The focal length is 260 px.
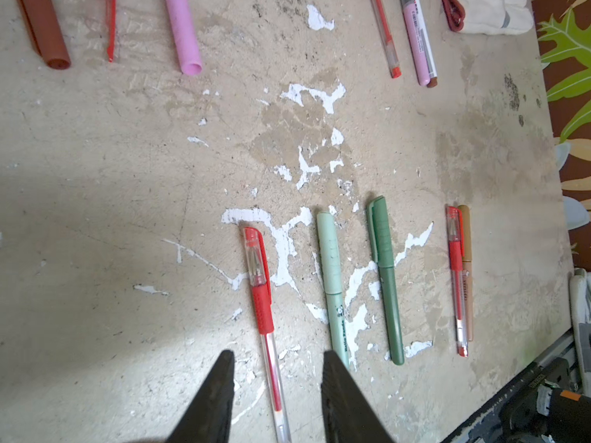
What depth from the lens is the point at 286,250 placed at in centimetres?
19.0

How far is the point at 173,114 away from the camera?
155 millimetres

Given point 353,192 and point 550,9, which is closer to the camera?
point 353,192

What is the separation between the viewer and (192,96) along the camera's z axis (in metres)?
0.163

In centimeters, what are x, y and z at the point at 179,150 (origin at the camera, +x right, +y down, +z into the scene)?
(-7.2, -4.1, 15.6)

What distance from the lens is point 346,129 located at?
23.3 centimetres

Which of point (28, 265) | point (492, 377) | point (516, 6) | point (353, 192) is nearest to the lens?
point (28, 265)

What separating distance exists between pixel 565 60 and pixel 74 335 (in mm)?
854

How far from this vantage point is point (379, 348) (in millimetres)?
232

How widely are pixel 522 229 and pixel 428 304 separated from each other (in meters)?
0.248

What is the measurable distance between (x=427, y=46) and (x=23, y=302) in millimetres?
391

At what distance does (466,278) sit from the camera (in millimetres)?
298

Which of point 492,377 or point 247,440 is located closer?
point 247,440

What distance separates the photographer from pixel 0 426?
0.348 ft

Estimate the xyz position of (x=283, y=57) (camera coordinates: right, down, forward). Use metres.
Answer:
(-0.010, -0.120, 0.203)

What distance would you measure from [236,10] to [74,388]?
23.7 centimetres

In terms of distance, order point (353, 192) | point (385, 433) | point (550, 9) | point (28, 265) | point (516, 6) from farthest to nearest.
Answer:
point (550, 9), point (516, 6), point (353, 192), point (28, 265), point (385, 433)

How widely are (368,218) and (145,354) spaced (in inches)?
7.39

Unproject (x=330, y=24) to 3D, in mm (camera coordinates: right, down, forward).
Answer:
(31, -164, 234)

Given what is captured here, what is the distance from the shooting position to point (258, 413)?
16.9cm

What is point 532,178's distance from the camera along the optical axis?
17.50 inches

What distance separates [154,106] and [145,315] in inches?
4.48

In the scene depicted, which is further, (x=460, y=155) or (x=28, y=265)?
(x=460, y=155)
